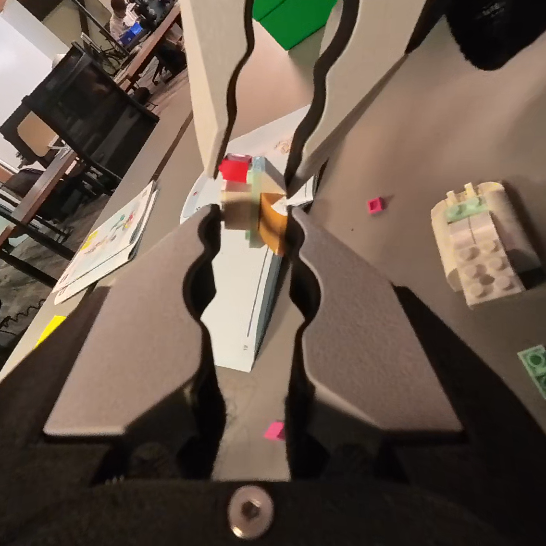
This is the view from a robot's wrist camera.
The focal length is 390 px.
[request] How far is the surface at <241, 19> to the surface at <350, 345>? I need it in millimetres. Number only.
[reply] 99
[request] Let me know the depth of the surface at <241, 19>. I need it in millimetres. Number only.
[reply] 110
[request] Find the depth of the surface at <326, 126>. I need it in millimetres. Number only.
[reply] 130
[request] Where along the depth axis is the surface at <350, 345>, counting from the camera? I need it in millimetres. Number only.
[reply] 81
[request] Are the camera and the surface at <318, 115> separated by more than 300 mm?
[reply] no
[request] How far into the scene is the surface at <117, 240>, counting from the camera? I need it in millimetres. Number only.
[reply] 489
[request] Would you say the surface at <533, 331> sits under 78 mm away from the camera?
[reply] no
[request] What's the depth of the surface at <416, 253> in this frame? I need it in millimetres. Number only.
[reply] 193
